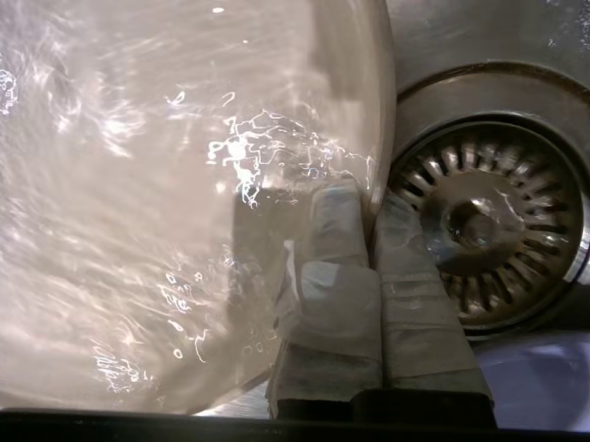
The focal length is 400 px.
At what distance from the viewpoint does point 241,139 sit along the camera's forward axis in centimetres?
14.9

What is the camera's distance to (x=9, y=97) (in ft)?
0.505

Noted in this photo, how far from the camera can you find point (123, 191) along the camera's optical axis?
162 millimetres

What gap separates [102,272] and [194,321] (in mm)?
43

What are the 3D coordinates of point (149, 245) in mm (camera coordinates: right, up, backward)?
(-58, -10, -163)

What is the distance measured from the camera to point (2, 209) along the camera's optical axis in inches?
6.36

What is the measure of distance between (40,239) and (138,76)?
7.6cm

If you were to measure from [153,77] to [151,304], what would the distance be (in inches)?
3.48

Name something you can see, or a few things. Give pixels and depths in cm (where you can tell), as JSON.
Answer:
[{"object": "cream plate", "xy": [115, 215], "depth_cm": 16.3}, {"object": "drain strainer", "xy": [496, 226]}]

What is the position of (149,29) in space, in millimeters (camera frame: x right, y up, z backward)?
(-52, 69, -147)

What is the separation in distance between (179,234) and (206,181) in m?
0.024

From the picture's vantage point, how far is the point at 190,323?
160 mm

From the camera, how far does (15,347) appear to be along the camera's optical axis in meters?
0.167

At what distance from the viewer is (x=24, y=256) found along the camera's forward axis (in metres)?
0.165

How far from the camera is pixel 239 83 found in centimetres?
14.6
